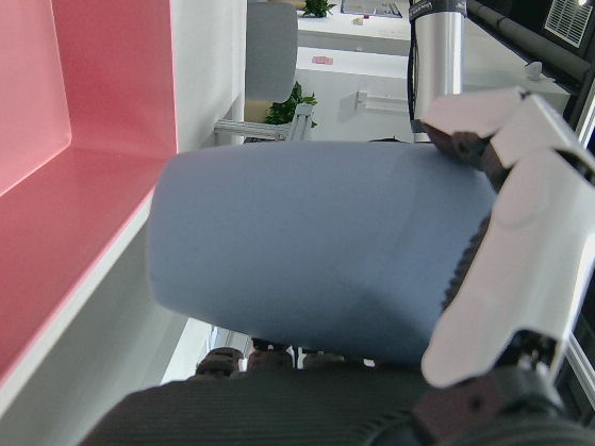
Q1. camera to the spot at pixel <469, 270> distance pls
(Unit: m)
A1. 0.084 meters

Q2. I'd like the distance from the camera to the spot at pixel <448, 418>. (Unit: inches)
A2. 2.8 inches

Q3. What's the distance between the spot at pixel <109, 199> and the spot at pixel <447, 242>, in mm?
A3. 301 millimeters

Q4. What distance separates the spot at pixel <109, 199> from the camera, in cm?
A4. 36.1 centimeters

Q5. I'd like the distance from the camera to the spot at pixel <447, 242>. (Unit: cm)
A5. 11.6 centimeters

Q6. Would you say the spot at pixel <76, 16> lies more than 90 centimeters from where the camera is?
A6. No

